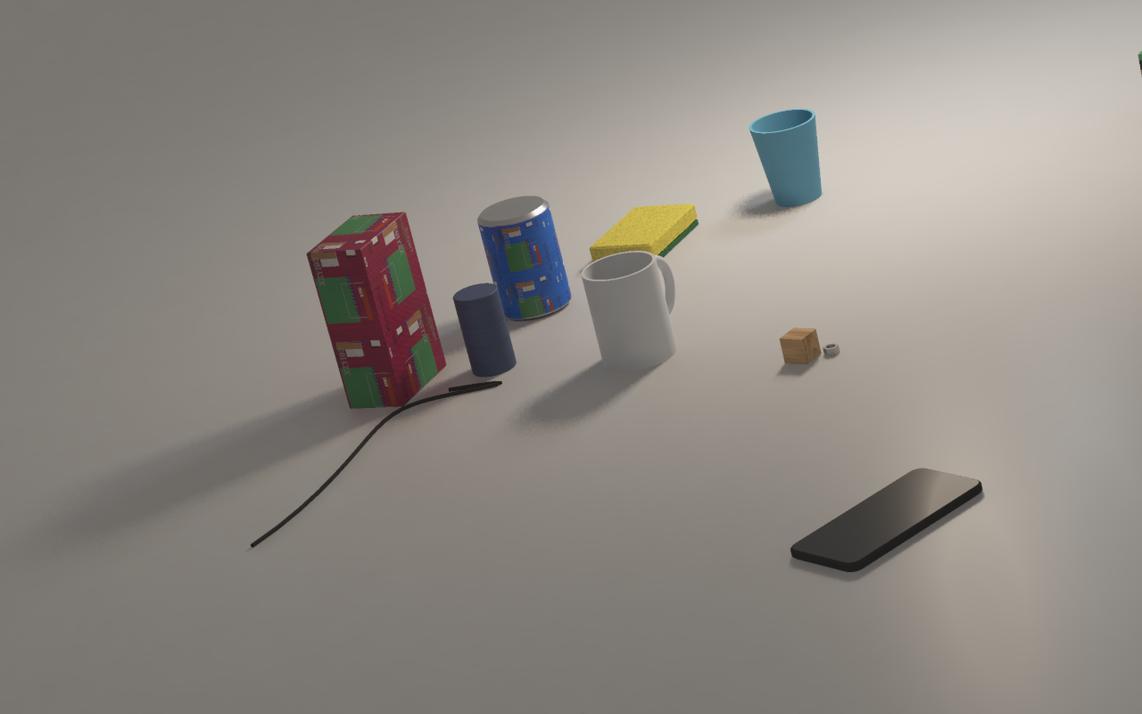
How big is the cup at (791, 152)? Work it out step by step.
Real size ≈ 10.5 cm
Endpoints: (778, 111), (809, 202)
Size in pixels = √((809 − 778)² + (202 − 111)²) = 96 px
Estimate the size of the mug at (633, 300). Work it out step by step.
Real size ≈ 11.8 cm
Endpoints: (621, 253), (650, 367)
Size in pixels = √((650 − 621)² + (367 − 253)²) = 118 px
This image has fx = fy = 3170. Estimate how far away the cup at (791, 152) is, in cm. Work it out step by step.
Depth = focal length × real size / size in pixels = 3170 × 10.5 / 96 = 346.7 cm
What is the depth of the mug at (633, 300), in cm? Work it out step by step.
Depth = focal length × real size / size in pixels = 3170 × 11.8 / 118 = 317.0 cm
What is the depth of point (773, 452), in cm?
274.6
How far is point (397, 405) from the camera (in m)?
3.056
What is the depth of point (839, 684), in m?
2.324
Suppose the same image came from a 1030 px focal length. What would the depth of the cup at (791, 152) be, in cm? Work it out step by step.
Depth = focal length × real size / size in pixels = 1030 × 10.5 / 96 = 112.7 cm
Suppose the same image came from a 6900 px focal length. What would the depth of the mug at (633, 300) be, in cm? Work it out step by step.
Depth = focal length × real size / size in pixels = 6900 × 11.8 / 118 = 690.0 cm
